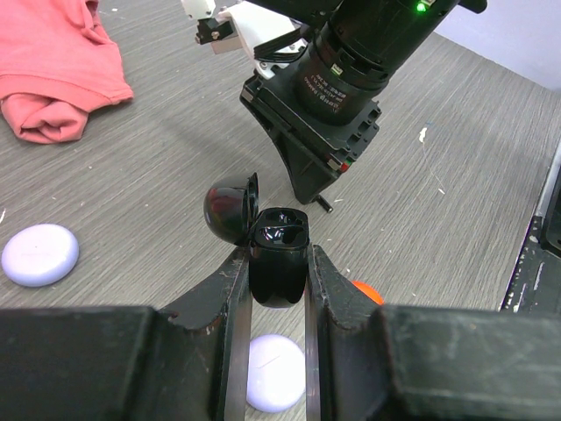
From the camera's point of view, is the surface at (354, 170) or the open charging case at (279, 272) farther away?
As for the open charging case at (279, 272) and the surface at (354, 170), the farther away is the surface at (354, 170).

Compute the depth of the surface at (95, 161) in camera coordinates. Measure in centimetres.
The surface at (95, 161) appears at a camera distance of 32.4 cm.

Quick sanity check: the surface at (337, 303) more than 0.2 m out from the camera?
no

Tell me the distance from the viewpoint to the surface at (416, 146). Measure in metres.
Seen from the camera, the surface at (416, 146) lies at a depth of 0.414 m.

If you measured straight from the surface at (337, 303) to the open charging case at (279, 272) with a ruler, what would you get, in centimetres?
The distance separating the surface at (337, 303) and the open charging case at (279, 272) is roughly 3.2 cm.

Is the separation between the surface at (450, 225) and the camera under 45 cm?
yes

